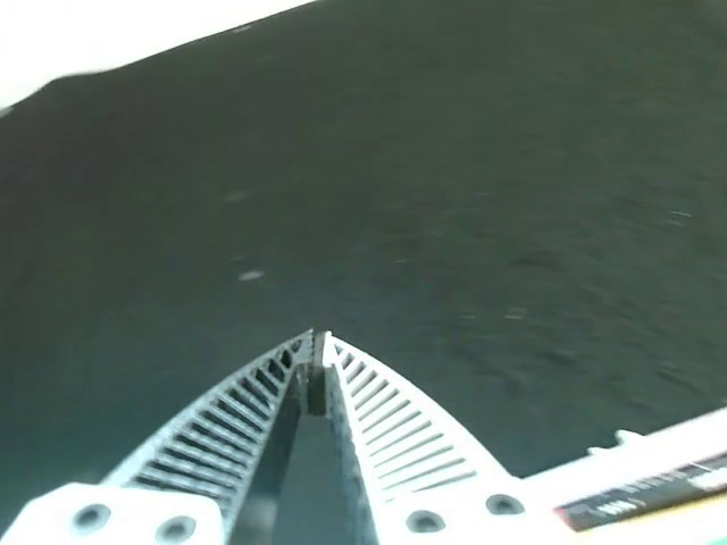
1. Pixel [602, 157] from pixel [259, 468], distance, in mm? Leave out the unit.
251
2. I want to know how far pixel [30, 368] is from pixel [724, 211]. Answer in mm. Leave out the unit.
350
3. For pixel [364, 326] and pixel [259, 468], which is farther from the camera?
pixel [364, 326]
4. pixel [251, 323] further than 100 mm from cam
yes
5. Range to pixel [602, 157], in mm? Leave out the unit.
273
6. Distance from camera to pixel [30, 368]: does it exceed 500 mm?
no
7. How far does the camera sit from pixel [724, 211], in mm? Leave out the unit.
252
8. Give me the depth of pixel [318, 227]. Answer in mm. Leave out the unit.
276
